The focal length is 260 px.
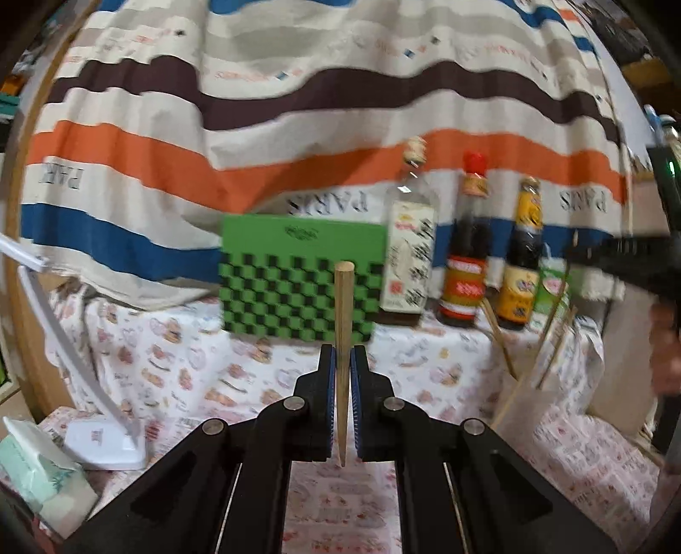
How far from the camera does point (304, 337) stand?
0.287 m

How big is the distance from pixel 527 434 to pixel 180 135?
0.640m

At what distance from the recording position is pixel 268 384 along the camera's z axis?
319mm

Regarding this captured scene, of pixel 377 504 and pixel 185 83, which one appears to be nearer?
pixel 377 504

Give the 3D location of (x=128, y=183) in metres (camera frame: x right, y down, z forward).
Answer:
(-0.285, -0.137, 0.249)

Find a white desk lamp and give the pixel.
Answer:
[102, 439]

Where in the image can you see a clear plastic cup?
(532, 396)

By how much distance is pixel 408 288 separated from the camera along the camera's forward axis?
0.333m

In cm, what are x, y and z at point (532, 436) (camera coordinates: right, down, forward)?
(30.8, 24.1, 27.8)

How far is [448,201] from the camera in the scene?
338 mm

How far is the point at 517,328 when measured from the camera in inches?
13.46

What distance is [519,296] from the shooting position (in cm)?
33.3

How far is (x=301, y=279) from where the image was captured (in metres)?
0.269

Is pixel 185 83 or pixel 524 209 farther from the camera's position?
pixel 524 209

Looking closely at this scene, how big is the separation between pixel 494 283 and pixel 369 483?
34.4cm

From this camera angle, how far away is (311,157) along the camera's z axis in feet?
1.049

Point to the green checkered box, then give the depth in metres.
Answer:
[298,281], 0.269 metres

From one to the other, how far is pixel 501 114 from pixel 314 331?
43.2 cm

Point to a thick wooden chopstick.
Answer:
(342, 307)

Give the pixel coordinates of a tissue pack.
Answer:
(38,481)

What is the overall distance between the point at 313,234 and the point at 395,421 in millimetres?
214
